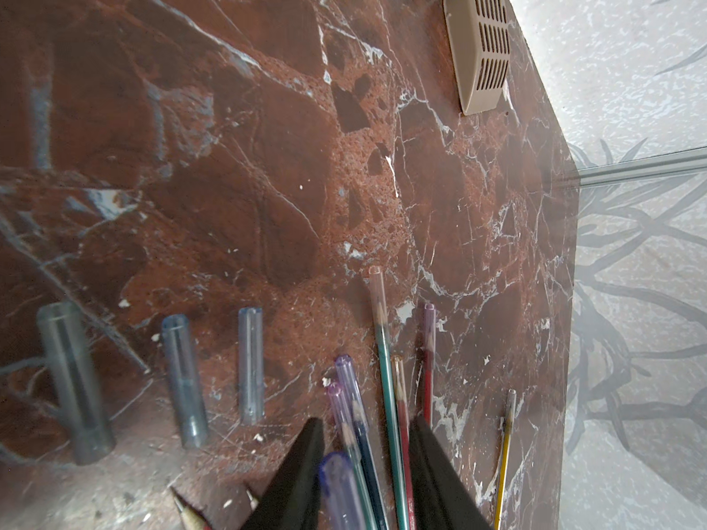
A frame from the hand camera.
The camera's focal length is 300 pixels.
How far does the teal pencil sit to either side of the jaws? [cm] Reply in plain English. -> Approximately 0.6 cm right.
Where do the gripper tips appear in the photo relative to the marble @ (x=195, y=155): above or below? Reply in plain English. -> In the photo, the gripper tips are below the marble @ (x=195, y=155).
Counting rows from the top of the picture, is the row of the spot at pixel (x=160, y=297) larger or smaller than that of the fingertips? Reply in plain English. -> The row number is smaller for the spot at pixel (x=160, y=297).
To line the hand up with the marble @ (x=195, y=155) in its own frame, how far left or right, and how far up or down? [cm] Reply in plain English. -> It's 6.8 cm left and 7.1 cm up.
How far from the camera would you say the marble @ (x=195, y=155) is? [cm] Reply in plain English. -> Estimated at 11.9 cm.
